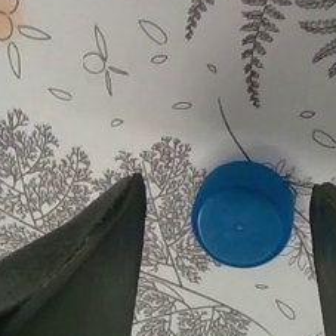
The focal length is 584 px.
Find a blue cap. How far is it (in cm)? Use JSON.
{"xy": [244, 213], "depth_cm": 14.1}
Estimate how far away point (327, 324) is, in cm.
12.0
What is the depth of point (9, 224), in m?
0.194
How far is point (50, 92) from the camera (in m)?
0.180
